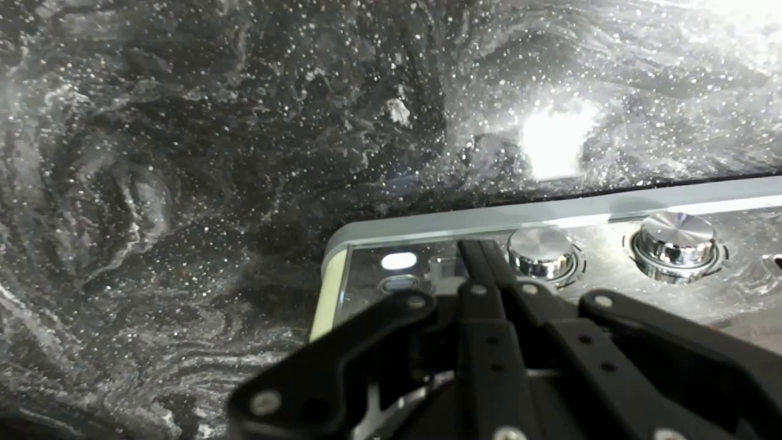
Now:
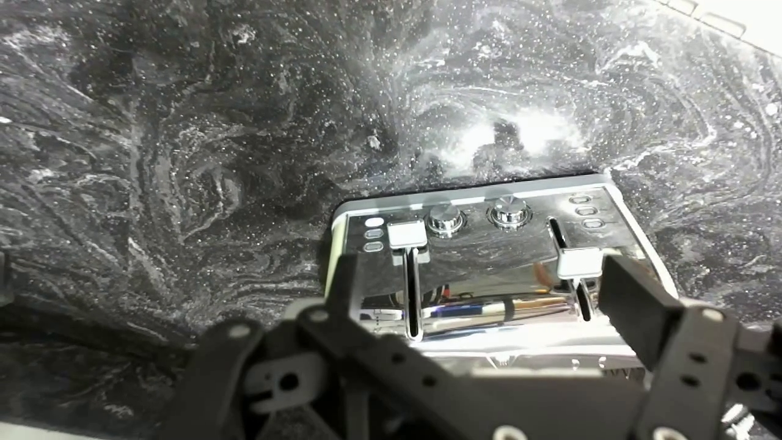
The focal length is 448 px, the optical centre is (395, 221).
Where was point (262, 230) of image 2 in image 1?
[208, 272]
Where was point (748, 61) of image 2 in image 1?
out of view
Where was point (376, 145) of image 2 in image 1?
[403, 118]
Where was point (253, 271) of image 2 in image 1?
[201, 336]
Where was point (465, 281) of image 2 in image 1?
hidden
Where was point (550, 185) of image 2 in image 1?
[737, 192]
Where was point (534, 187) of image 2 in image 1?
[704, 196]
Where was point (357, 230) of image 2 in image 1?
[368, 274]
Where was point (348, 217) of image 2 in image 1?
[351, 251]
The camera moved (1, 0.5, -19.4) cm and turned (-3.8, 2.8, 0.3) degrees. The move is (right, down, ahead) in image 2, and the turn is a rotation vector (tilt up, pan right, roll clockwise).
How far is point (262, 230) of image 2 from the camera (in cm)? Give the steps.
Same point in image 1: (208, 272)
Lens distortion: small
With the camera's turn undone = (208, 272) rotated by (3.8, -2.8, -0.3) degrees = (183, 244)
Disparity in x = 183 − 262 = -79 px
Pixels from centre = 183 − 395 = -212 px
Depth = (focal length × move right − pixels from centre × move ahead) / disparity = (448 × 1 − (-212) × (-19.4)) / (-79) = (448 − 4112.8) / (-79) = -3664.8 / (-79) = 46.4 cm
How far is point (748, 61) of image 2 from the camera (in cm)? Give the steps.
Same point in image 1: out of view, so can't triangulate
Depth by eye ≈ 37.2 cm
